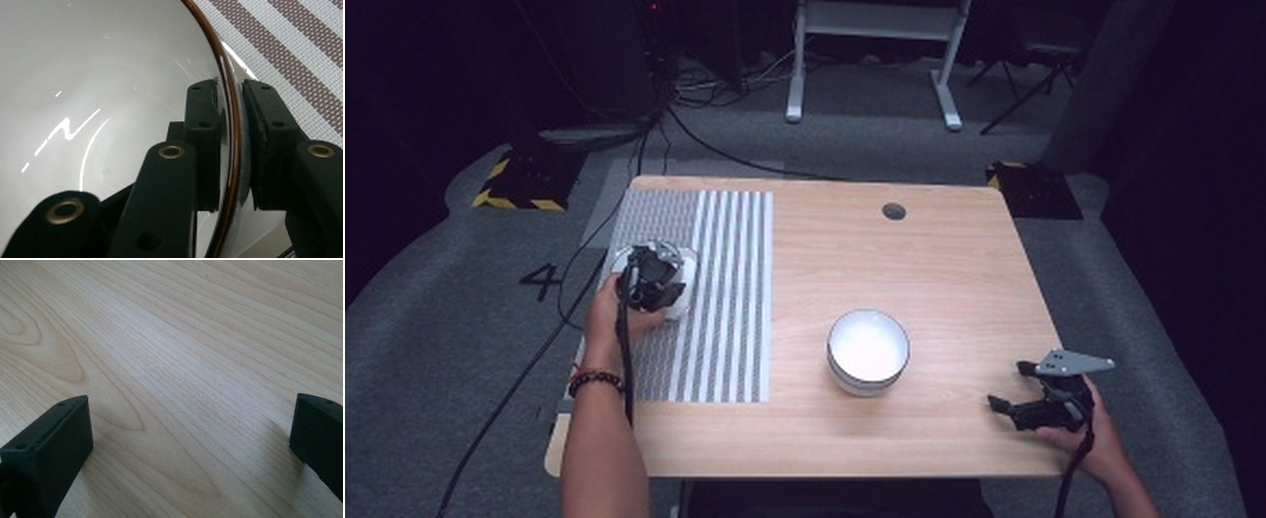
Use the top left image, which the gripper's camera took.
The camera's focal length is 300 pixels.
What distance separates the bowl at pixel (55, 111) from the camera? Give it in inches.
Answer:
6.6 in from the camera.
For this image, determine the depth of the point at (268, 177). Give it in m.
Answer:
That's 0.079 m.
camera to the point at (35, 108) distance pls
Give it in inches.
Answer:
That's 6.6 in.
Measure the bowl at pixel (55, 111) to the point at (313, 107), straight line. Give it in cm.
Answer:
Roughly 13.2 cm.
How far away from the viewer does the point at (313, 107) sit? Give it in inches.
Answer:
The camera is 5.2 in from the point at (313, 107).
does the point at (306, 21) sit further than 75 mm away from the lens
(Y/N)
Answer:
Y
